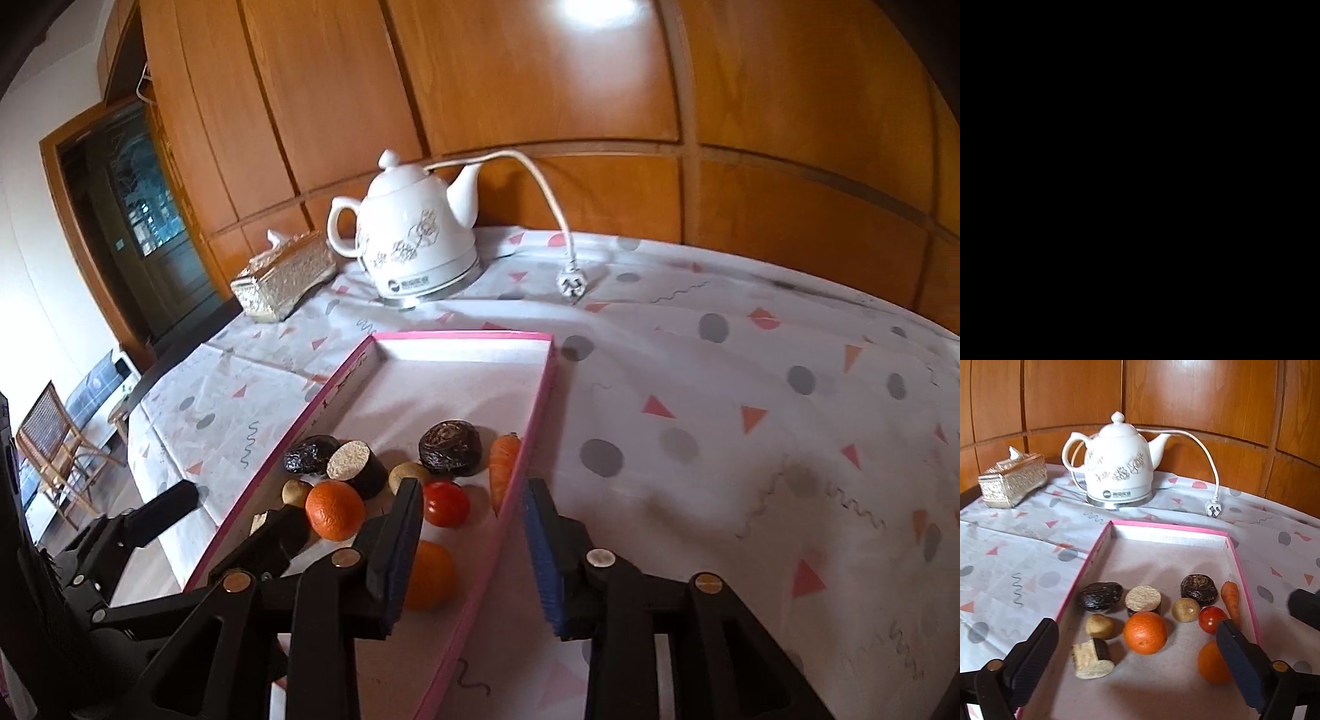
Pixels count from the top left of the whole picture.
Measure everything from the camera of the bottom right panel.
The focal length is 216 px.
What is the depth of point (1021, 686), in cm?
6.6
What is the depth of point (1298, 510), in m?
0.454
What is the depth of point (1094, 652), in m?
0.157
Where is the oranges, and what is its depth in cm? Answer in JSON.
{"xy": [1145, 632], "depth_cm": 17.1}
